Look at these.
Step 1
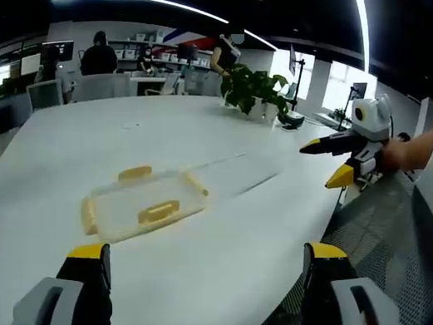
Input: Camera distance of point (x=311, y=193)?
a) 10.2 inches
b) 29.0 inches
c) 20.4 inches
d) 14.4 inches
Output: d
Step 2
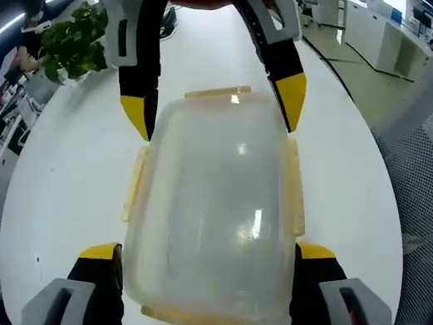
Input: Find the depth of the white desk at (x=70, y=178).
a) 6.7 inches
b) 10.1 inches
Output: b
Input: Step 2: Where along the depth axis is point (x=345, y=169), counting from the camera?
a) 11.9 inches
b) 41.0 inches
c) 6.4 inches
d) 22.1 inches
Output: c
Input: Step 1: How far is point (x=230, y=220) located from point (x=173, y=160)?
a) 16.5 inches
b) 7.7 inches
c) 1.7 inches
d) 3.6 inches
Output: b
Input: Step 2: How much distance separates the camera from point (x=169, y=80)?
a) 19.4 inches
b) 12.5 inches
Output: b
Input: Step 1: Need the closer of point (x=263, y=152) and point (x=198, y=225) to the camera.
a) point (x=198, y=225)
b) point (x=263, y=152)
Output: a
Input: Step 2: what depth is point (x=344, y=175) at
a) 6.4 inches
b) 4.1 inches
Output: a
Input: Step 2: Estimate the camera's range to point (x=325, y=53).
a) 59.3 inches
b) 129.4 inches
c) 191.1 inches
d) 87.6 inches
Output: a
